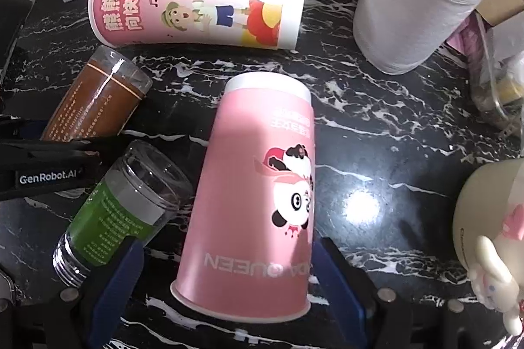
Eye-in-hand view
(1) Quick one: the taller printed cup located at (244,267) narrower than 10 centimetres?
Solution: Yep.
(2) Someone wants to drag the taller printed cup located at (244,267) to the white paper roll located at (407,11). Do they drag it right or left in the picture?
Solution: Right.
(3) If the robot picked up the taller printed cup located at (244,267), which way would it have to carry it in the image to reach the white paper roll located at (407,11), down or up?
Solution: Up.
